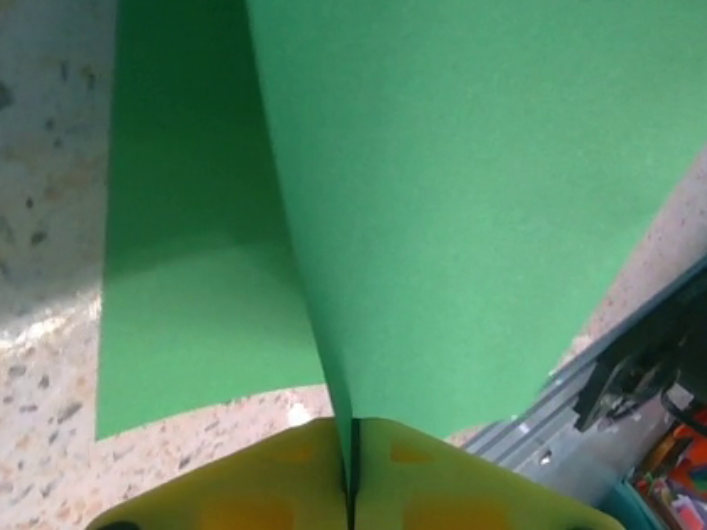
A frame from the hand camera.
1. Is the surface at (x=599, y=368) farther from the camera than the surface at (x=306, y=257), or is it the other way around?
The surface at (x=599, y=368)
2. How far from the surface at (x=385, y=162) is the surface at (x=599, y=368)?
29.9cm
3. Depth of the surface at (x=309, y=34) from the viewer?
8.6cm
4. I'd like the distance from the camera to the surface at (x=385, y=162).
10.8cm
